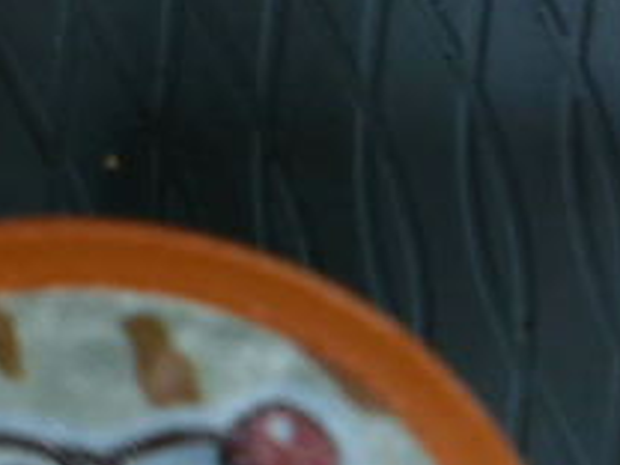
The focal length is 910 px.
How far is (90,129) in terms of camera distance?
89mm

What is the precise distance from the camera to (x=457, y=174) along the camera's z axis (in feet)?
0.288

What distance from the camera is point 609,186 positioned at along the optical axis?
0.087m

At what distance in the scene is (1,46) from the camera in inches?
3.48

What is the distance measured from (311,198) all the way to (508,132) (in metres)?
0.020

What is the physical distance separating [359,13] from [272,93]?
0.011 meters

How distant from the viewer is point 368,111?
0.088 m

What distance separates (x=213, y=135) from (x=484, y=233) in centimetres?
2.8

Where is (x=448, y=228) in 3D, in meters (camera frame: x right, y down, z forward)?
(0.013, 0.000, 0.088)

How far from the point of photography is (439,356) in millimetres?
89

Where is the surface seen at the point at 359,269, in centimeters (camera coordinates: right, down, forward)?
(0.5, 0.4, 8.9)

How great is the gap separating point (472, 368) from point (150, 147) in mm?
38

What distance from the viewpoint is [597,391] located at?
88 mm

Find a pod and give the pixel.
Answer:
[135,451]

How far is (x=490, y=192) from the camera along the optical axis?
0.088 m
